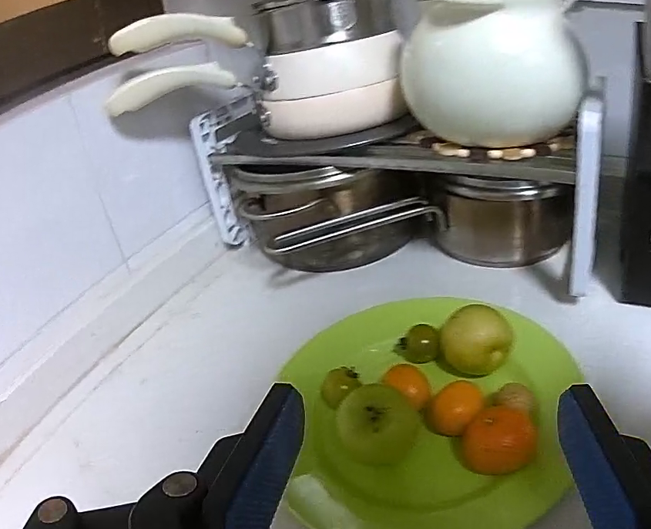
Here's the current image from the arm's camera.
What's the depth of the spot at (x=525, y=462) in this frame, in cm? Leave out the unit.
23.9
Which is further off, the spot at (x=205, y=195) or the spot at (x=480, y=120)?
spot at (x=205, y=195)
Distance between the spot at (x=309, y=497) and the spot at (x=480, y=120) please
Answer in cm. Leave out the unit.
28.3
Estimate how far from the lens the spot at (x=547, y=198) is. Answer in cm. Leave out the unit.
38.7
Is the spot at (x=211, y=426) less than 80 centimeters from the camera? Return a boolean.
True
From where the camera sits, does the spot at (x=309, y=497) lie nearer than the spot at (x=381, y=234)? Return a boolean.
True
how far is it the spot at (x=525, y=462) to the spot at (x=381, y=234)
Answer in cm. Leave out the unit.
28.2
